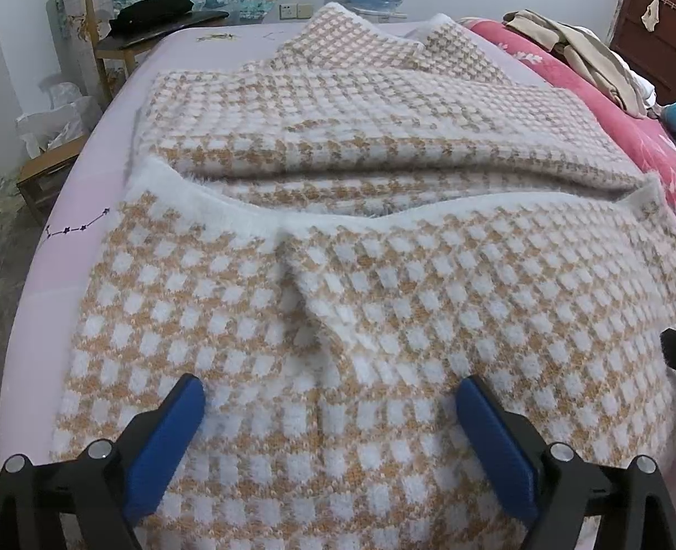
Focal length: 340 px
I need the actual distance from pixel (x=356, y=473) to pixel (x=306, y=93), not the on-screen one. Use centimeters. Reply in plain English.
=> Going straight from pixel (x=356, y=473) to pixel (x=306, y=93) covers 22.1 centimeters.
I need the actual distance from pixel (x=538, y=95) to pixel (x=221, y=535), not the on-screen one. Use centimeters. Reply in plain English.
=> Going straight from pixel (x=538, y=95) to pixel (x=221, y=535) covers 41.4 centimeters.
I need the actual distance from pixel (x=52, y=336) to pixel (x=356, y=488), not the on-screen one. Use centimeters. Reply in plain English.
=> Going straight from pixel (x=52, y=336) to pixel (x=356, y=488) covers 15.4 centimeters.
